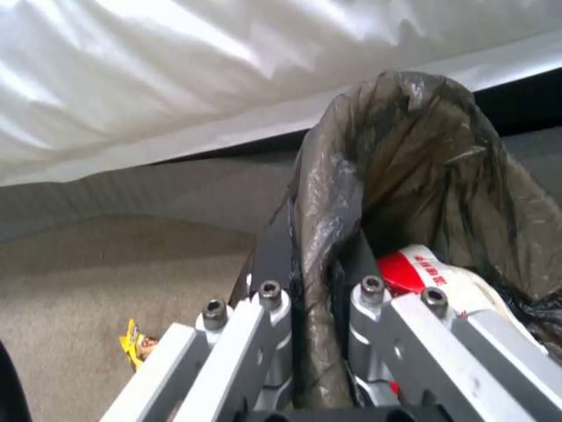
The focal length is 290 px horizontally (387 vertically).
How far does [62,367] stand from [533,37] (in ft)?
2.84

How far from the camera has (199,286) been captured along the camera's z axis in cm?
64.1

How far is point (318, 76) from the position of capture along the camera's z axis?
1.180 ft

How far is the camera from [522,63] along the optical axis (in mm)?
339

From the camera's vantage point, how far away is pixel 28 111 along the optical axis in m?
0.39

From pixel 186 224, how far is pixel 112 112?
1.150 ft

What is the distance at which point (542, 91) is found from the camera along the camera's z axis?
420 mm

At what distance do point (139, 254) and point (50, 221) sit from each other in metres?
0.27

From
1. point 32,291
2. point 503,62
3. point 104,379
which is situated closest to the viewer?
point 503,62

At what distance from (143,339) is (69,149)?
10.70 inches

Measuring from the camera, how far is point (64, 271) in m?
0.69

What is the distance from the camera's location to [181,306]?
0.62 metres

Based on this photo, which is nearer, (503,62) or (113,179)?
(503,62)

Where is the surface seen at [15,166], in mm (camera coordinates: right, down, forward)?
(-425, -55, 453)

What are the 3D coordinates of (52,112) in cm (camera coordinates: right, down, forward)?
(-31.9, -10.4, 39.5)

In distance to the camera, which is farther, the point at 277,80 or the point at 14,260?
the point at 14,260

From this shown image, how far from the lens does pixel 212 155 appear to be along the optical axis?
557 mm

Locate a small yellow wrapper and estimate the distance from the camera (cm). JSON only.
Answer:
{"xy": [137, 344], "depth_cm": 52.2}
